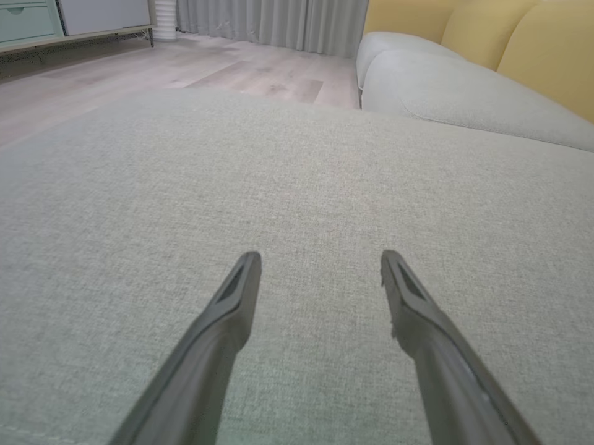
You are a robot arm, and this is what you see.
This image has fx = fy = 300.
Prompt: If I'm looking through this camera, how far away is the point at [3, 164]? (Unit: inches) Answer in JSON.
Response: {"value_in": 9.9}

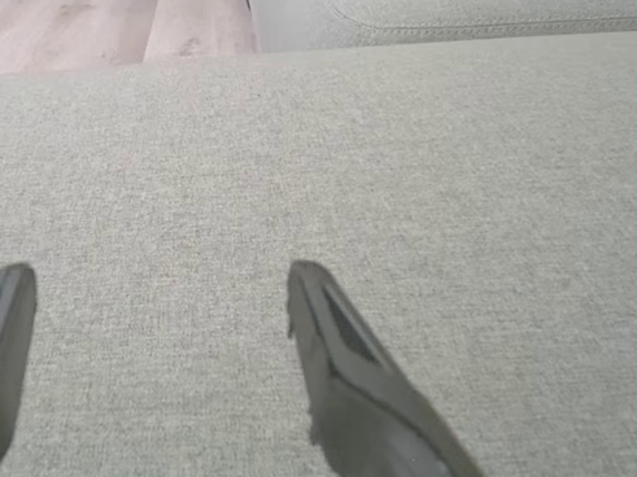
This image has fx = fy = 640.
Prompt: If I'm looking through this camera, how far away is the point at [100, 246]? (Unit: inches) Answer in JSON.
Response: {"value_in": 9.1}

